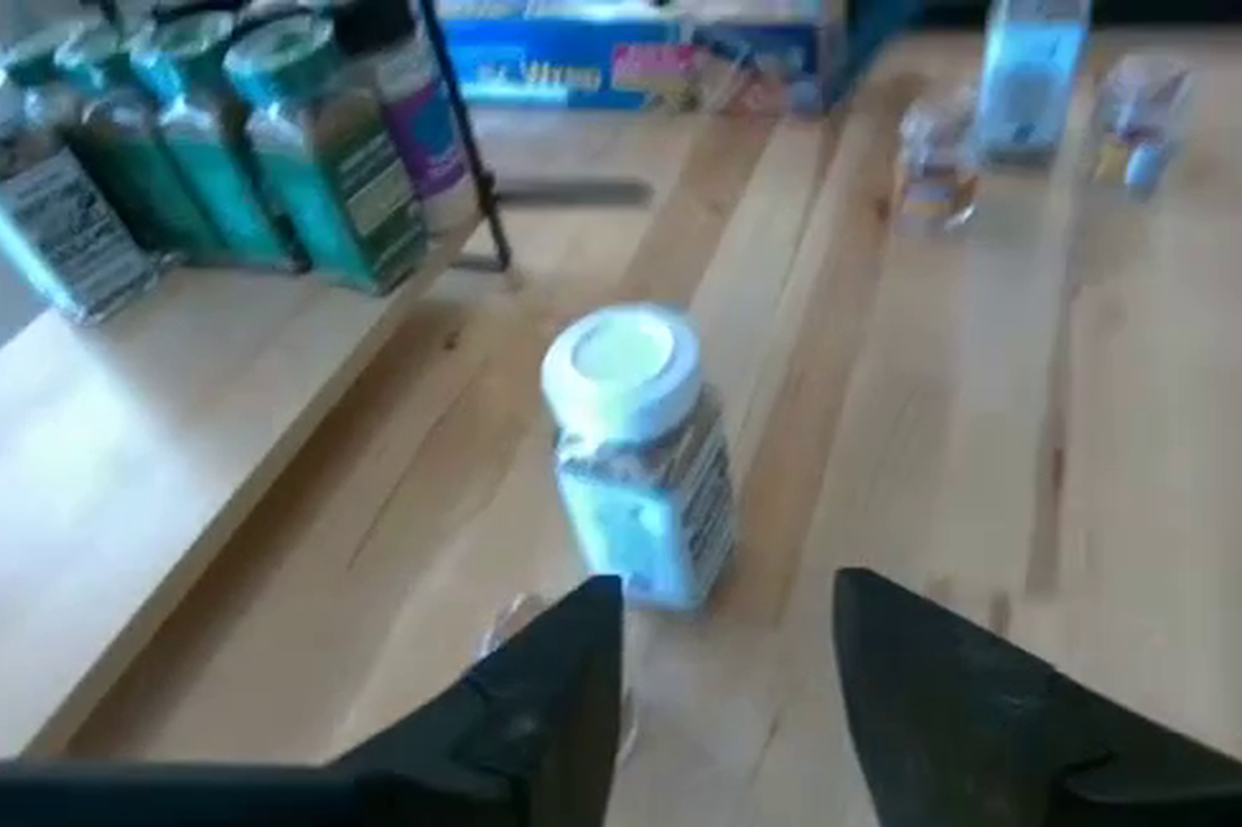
For the white lid, the width is 4.3 centimetres.
